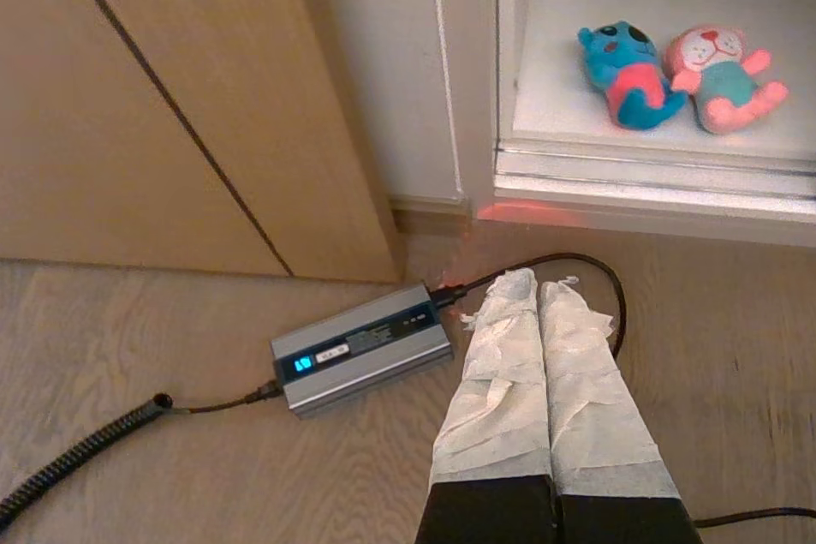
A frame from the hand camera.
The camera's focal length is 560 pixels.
1. To end up at the pink toy, should the grey power box @ 380,341 be nudged left or right?
a) right b) left
a
2. To drag the grey power box @ 380,341 across to the pink toy, does it go up or down in the image?
a) up b) down
a
3. Is the grey power box @ 380,341 broader than 200 millimeters?
a) No b) Yes
a
